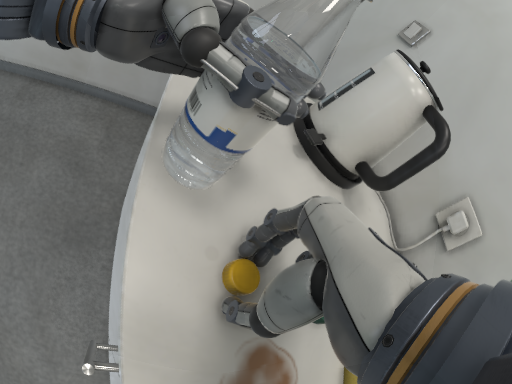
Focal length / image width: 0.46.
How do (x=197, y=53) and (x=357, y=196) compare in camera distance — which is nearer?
(x=197, y=53)

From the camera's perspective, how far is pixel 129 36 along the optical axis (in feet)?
0.340

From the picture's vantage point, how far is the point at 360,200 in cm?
41.3

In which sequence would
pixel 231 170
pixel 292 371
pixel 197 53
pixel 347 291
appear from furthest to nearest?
pixel 231 170 → pixel 292 371 → pixel 197 53 → pixel 347 291

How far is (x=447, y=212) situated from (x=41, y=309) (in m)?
1.268

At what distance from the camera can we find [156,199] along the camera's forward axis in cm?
17.9

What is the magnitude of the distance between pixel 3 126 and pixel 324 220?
143.4 centimetres

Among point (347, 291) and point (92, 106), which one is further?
point (92, 106)

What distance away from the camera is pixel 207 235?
0.634 ft

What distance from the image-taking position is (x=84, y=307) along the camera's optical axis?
647 millimetres

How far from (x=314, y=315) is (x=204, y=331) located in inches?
4.03

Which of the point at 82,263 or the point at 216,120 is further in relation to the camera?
the point at 82,263

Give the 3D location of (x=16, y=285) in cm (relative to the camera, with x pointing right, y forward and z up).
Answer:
(-90.8, 49.2, -35.4)

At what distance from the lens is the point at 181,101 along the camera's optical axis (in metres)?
0.246

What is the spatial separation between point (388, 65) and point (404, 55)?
0.101 ft

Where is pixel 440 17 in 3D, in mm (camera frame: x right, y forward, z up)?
(552, 397, 522)

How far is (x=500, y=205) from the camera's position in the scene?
268 millimetres

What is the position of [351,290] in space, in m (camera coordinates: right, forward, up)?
(0.033, 0.071, -0.034)

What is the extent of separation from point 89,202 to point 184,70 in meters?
0.970

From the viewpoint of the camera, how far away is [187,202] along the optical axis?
0.196 m

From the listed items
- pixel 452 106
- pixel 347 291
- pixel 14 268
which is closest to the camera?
pixel 347 291

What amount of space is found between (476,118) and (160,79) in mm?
1306

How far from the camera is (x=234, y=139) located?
0.491 ft
